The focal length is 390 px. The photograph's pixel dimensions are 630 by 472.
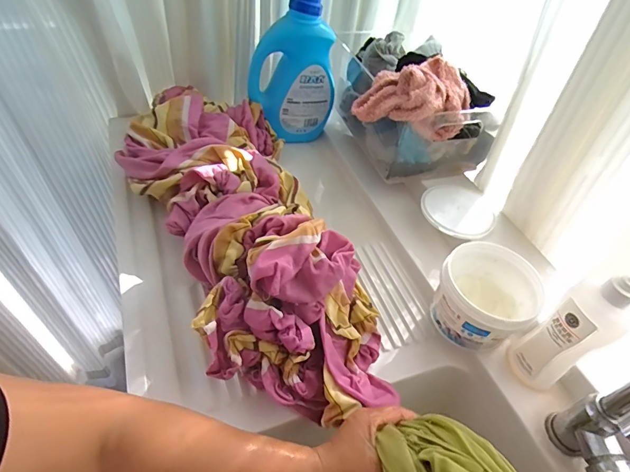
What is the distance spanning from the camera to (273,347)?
0.448 meters

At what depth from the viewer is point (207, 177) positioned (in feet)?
1.882

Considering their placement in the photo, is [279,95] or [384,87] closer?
[384,87]

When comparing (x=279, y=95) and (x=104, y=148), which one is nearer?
(x=279, y=95)

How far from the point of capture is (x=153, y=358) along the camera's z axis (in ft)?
1.621

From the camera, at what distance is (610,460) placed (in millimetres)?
401

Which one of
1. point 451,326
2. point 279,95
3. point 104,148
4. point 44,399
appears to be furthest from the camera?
point 104,148

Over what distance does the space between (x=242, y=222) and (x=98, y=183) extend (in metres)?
0.554

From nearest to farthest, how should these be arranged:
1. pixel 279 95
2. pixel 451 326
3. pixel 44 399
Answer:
pixel 44 399 < pixel 451 326 < pixel 279 95

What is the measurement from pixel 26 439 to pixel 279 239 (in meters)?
0.265

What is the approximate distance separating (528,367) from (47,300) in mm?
1072

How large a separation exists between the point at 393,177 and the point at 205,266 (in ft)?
1.188

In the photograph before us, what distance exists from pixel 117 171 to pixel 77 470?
741 millimetres

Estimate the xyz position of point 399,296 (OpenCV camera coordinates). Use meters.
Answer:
(0.129, 0.093, 0.599)

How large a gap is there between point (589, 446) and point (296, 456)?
1.066 feet

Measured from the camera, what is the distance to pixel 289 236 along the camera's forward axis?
0.441m

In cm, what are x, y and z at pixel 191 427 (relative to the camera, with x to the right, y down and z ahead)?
(-10.7, 16.6, 34.0)

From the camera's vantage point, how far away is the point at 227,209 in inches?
21.73

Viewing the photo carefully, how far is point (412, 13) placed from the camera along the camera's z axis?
32.35 inches

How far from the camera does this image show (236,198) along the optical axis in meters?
0.564

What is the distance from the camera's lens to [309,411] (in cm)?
46.3

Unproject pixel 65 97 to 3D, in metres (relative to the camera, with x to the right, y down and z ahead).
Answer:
(-0.493, -0.274, 0.775)

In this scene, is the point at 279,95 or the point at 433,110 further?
the point at 279,95
